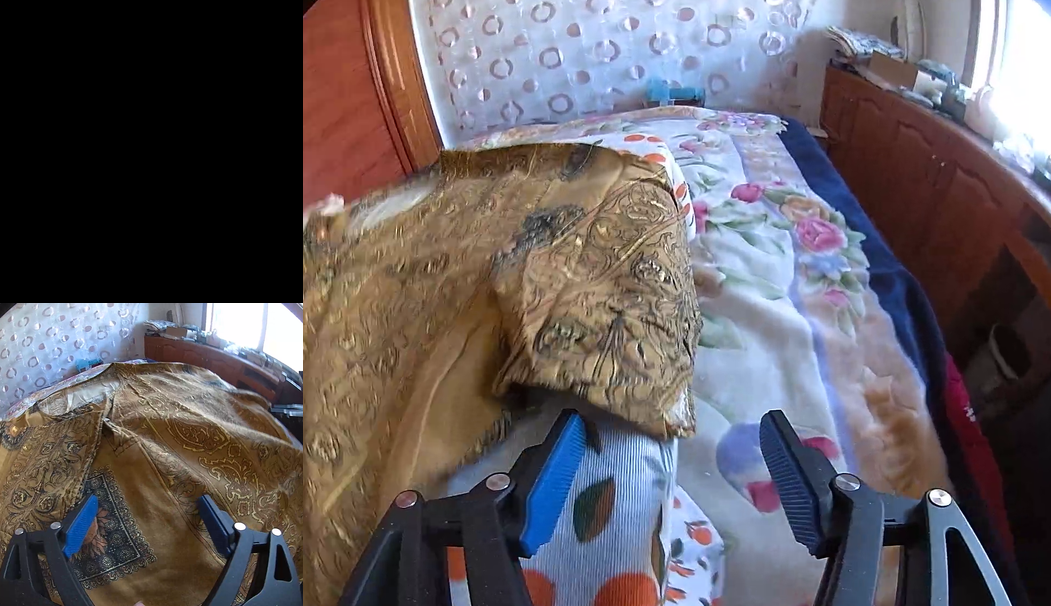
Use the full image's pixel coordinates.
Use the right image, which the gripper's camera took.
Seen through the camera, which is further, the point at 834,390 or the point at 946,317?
the point at 946,317

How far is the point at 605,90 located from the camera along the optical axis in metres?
1.639

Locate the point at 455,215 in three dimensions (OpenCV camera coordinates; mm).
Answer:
(-209, -88, 265)

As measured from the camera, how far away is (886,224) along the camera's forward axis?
1.203 meters

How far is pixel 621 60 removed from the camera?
4.981 ft

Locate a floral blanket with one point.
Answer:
(784, 285)

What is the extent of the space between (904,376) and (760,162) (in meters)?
0.680

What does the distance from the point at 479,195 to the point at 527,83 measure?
6.173 feet

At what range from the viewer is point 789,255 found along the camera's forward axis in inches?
23.01

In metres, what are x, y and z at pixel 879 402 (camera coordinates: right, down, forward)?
(0.272, 0.127, 0.380)

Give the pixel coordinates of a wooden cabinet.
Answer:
(947, 177)

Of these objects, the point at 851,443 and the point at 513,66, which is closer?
the point at 851,443

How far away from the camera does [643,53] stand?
1499mm

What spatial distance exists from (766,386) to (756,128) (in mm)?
1000

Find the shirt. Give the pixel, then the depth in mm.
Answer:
[401,313], 181 mm

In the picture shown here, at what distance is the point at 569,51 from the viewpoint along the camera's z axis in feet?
4.733

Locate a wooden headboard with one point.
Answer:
[320, 96]

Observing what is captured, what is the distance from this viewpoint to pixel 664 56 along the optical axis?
4.963 ft

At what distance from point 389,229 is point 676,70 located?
1814mm

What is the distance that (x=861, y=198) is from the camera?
54.40 inches

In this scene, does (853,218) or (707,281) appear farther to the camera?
(853,218)
